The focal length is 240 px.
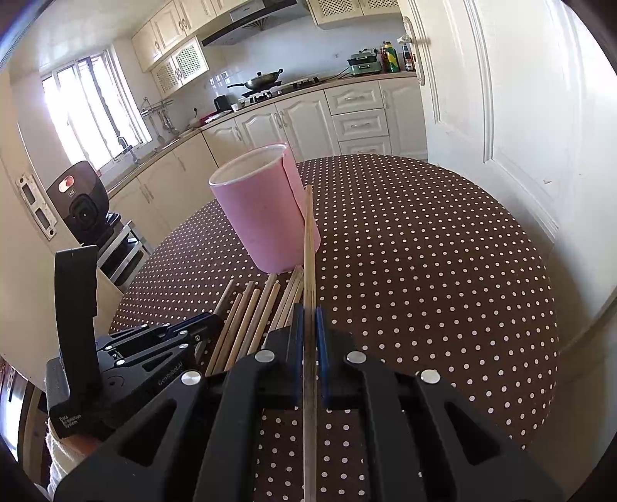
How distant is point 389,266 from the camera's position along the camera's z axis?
20.3cm

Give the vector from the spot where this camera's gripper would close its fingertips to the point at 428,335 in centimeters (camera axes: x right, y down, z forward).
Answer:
(8.4, 2.3, 1.7)

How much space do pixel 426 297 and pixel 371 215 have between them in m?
0.125

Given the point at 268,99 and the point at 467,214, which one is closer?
the point at 467,214

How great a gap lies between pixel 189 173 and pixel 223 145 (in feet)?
1.361

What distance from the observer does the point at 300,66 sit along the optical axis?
5.518 feet

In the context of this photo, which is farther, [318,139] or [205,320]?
[318,139]

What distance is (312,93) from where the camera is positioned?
1.450m

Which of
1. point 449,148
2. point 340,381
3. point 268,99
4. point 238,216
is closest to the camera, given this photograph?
point 340,381

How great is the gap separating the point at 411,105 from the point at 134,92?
255.7 cm

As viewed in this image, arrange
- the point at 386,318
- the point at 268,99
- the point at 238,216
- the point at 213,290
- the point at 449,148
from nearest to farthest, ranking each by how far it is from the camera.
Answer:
the point at 386,318 → the point at 238,216 → the point at 213,290 → the point at 449,148 → the point at 268,99

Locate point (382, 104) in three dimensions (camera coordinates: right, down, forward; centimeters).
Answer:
(52.1, -102.6, 138.0)

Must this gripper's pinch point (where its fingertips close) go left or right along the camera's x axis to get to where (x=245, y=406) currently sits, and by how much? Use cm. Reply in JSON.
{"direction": "left", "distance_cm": 1.8}

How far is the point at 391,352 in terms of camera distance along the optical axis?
0.482 feet

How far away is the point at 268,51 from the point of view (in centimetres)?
160.6

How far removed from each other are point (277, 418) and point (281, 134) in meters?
1.931

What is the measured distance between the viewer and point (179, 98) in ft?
6.695

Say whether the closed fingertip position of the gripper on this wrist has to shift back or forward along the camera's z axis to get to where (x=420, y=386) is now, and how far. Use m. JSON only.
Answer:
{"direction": "back", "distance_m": 0.070}

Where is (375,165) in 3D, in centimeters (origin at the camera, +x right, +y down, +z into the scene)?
(10.8, -13.6, 35.3)

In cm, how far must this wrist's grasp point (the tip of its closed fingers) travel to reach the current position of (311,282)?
2.0

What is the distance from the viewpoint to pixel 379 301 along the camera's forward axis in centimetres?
18.1

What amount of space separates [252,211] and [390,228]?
14.0cm

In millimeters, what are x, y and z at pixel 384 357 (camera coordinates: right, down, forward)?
(52, 73, 146)

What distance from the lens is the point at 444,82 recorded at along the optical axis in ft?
1.396

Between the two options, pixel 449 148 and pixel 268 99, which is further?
pixel 268 99

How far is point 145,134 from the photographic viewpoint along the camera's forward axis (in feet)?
5.796

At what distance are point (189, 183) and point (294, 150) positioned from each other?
919 millimetres
